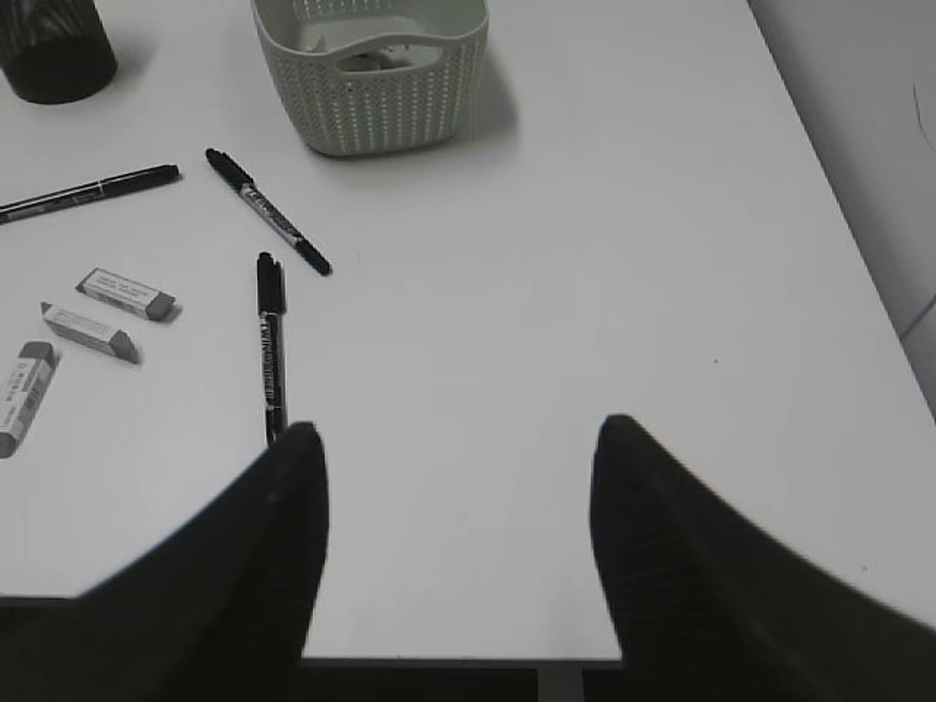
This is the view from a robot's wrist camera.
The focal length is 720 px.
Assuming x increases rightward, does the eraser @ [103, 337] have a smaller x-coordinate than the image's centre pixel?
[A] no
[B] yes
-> B
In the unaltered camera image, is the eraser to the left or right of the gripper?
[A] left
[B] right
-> A
